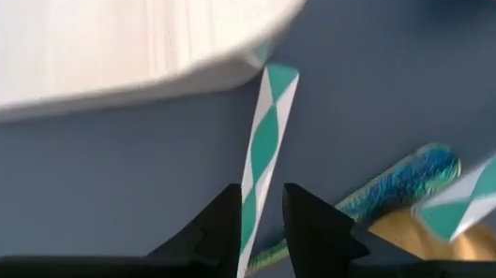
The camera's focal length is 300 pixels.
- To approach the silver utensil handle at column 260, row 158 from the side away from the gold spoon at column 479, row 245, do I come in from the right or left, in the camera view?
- left
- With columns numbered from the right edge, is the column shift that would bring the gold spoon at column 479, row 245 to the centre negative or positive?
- positive
